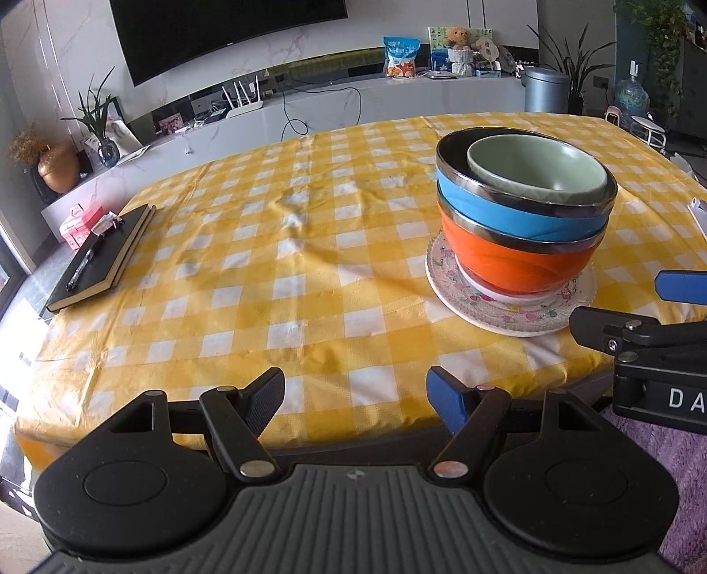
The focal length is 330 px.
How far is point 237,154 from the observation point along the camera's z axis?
1.972ft

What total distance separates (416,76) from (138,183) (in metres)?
1.630

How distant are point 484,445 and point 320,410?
0.506 feet

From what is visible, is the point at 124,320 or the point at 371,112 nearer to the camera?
the point at 124,320

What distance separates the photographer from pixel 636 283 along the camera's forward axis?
0.749ft

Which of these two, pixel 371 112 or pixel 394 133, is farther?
pixel 371 112

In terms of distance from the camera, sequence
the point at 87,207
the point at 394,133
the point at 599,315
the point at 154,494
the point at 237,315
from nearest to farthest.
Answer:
1. the point at 154,494
2. the point at 599,315
3. the point at 237,315
4. the point at 394,133
5. the point at 87,207

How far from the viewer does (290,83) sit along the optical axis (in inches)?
59.22

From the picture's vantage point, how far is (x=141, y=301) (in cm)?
31.9

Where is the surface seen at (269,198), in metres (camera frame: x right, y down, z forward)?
(-0.115, -0.132, 0.426)

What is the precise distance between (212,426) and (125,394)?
9.28 inches

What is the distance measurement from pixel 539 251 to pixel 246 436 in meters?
0.168

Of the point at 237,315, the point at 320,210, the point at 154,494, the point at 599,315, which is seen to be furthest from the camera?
the point at 320,210

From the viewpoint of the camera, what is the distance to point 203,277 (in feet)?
1.071

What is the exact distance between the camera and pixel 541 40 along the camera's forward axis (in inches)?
51.97

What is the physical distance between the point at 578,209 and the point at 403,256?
176mm

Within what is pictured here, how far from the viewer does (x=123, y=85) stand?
49.70 inches

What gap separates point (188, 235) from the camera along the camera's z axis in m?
0.400

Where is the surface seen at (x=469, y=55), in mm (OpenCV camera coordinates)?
(605, -1270, 1330)

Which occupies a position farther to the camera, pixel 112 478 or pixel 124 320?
pixel 124 320

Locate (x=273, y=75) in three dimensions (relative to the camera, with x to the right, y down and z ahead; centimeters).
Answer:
(-44.0, -119.0, 145.9)

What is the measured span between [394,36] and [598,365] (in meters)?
1.851

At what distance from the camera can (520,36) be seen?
132.5 centimetres
